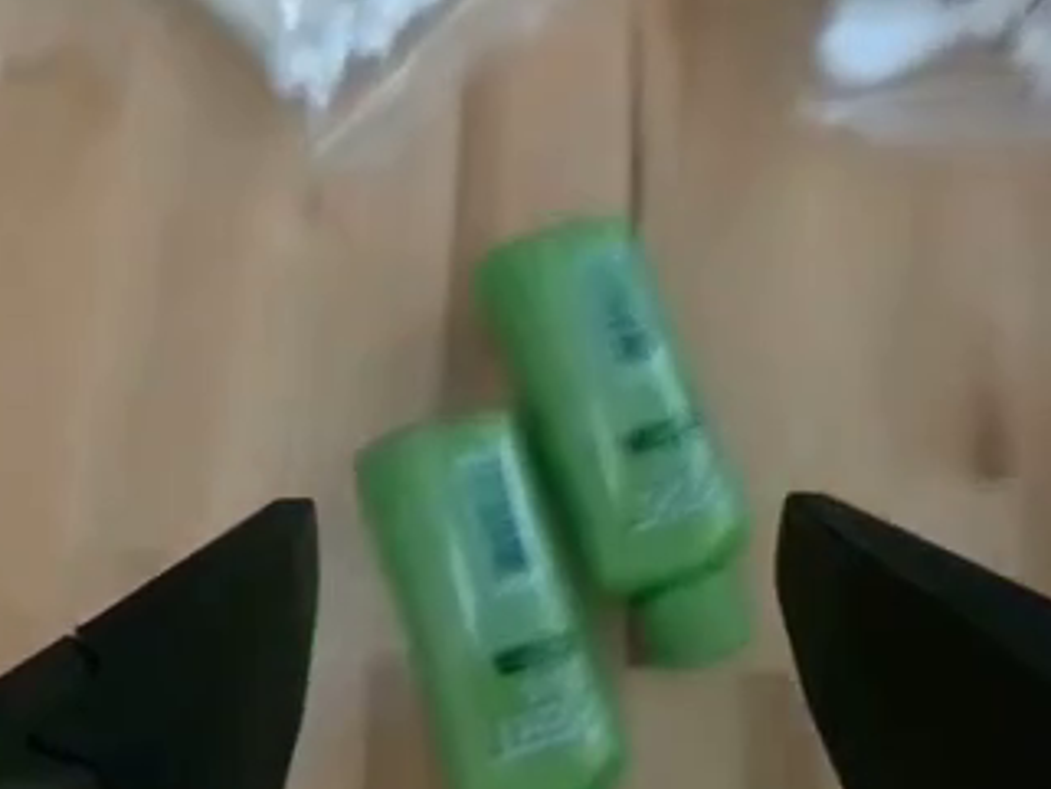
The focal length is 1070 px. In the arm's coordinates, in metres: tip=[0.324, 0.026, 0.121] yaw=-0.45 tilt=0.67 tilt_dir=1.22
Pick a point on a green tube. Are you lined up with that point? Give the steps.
Green tube: pixel (469, 558)
Spot straight below the gripper: (566, 634)
Gap right in the image ≈ -0.019 m
Gap up in the image ≈ 0.015 m
Image right, in the arm's axes = (cos(yaw), sin(yaw)) = (cos(-0.45), sin(-0.45)) = (0.900, -0.435)
Image up, in the arm's axes = (-sin(yaw), cos(yaw)) = (0.435, 0.900)
Move = gap right · image right + gap up · image up = -0.019 · (0.900, -0.435) + 0.015 · (0.435, 0.900) = (-0.011, 0.022) m
New position = tip + move = (0.324, 0.026) + (-0.011, 0.022) = (0.313, 0.048) m
Length of the move = √((-0.011)² + 0.022²) = 0.025 m
Lined up (within 0.02 m)? 0.025 ≥ 0.02, so no
